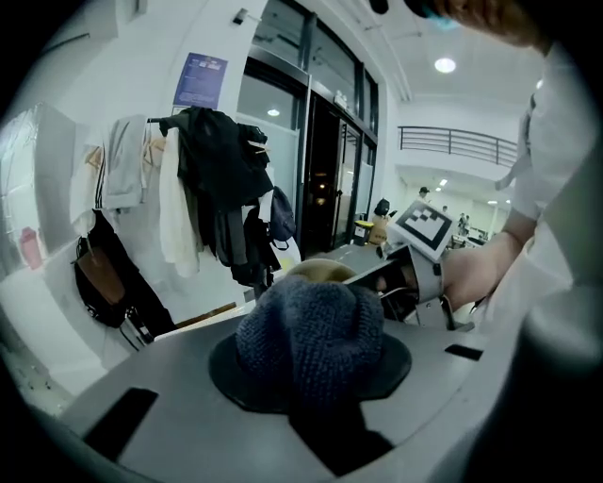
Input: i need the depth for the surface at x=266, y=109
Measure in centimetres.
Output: 121.8 centimetres
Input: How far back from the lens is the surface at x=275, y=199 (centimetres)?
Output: 87.2 centimetres
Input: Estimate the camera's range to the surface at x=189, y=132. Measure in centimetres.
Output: 42.2 centimetres
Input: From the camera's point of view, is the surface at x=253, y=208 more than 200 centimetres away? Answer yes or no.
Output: No
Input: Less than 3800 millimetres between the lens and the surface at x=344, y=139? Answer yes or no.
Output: Yes
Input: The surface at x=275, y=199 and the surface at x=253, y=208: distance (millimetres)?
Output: 160 millimetres
